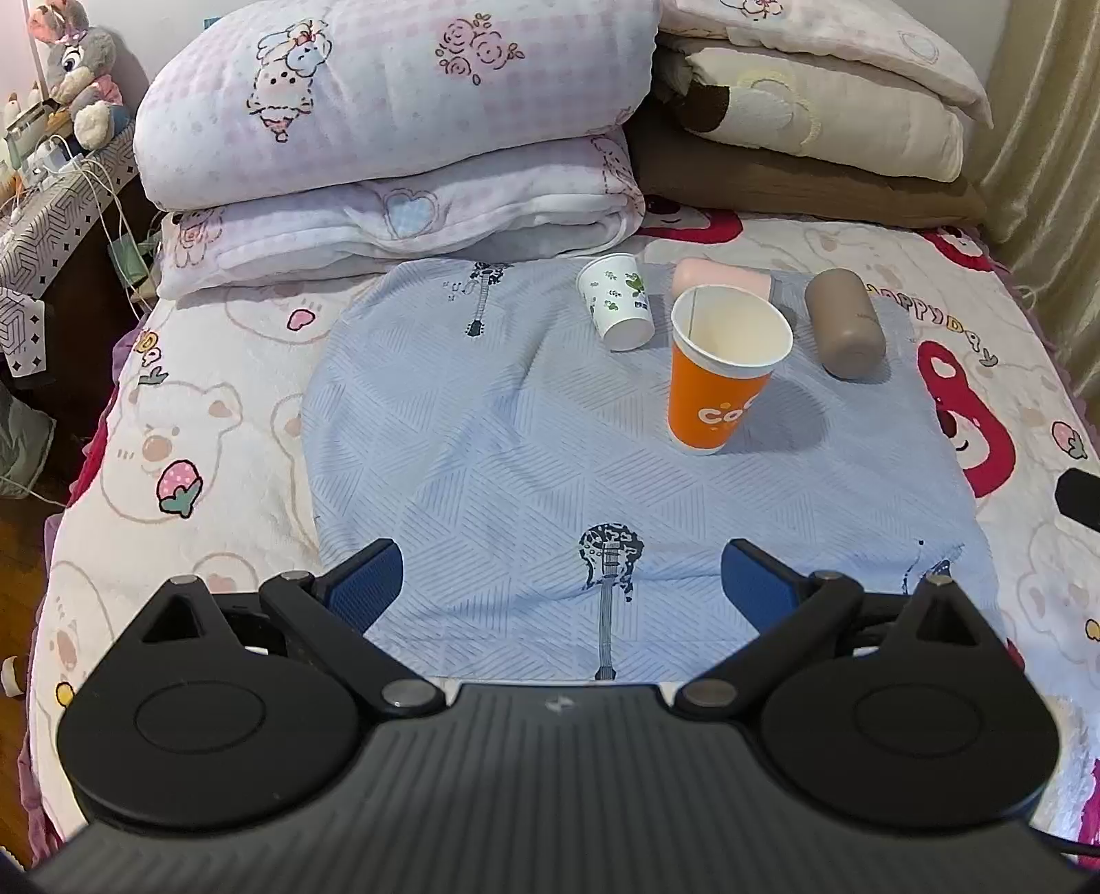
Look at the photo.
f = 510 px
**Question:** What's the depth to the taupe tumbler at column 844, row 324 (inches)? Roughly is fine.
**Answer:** It's 18 inches away.

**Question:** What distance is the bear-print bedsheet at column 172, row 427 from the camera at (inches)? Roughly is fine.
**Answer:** The camera is 19 inches from the bear-print bedsheet at column 172, row 427.

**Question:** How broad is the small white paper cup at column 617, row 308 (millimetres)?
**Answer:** roughly 59 millimetres

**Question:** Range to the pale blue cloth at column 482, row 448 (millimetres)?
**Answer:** Depth: 454 millimetres.

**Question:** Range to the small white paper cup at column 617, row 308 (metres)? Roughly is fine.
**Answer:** I'd say 0.48 metres.

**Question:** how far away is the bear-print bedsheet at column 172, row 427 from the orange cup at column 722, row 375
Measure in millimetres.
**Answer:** Approximately 587 millimetres.

